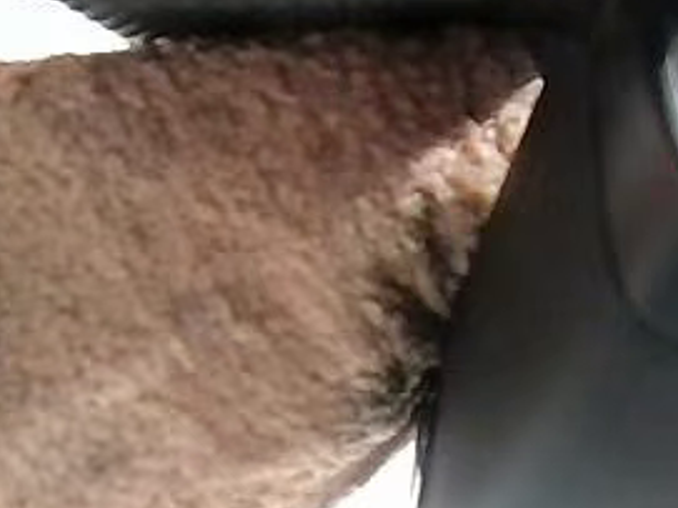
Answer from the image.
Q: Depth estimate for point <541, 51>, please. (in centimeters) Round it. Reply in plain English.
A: I'd estimate 7 centimeters.
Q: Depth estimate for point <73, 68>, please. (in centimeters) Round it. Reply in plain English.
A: I'd estimate 8 centimeters.
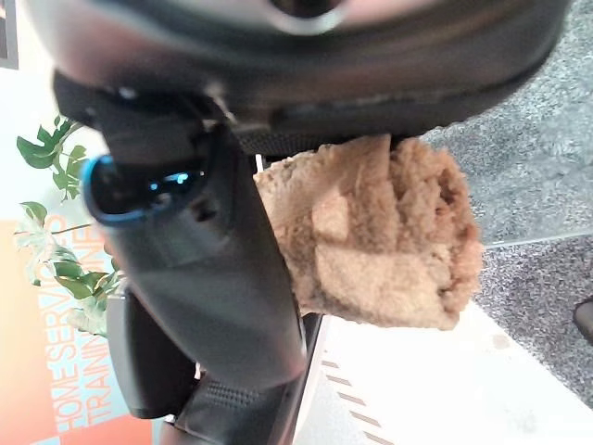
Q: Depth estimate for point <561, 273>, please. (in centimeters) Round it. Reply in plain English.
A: I'd estimate 42 centimeters.
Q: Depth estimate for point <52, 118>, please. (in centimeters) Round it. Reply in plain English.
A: I'd estimate 111 centimeters.
